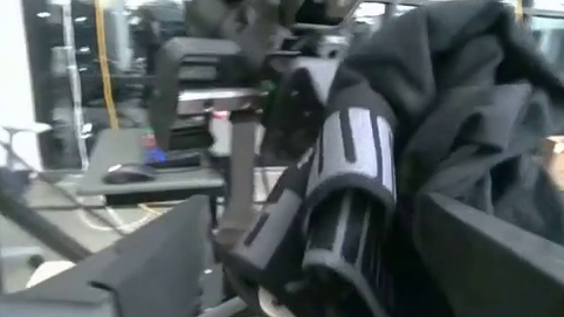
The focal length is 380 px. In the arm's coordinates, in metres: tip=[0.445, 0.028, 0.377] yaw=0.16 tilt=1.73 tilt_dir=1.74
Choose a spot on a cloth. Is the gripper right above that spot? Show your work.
Cloth: at (451, 100)
Going straight down, the gripper lands at: (320, 289)
Error right in the image ≈ 0.043 m
Error up in the image ≈ 0.024 m
Image right, in the arm's axes = (cos(yaw), sin(yaw)) = (cos(0.16), sin(0.16)) = (0.987, 0.159)
Image up, in the arm's axes = (-sin(yaw), cos(yaw)) = (-0.159, 0.987)
Move = error right · image right + error up · image up = 0.043 · (0.987, 0.159) + 0.024 · (-0.159, 0.987) = (0.039, 0.031) m
Target = tip + move = (0.445, 0.028) + (0.039, 0.031) = (0.484, 0.059) m
Distance to move = √(0.039² + 0.031²) = 0.050 m
Lined up (within 0.02 m)? 0.050 ≥ 0.02, so no
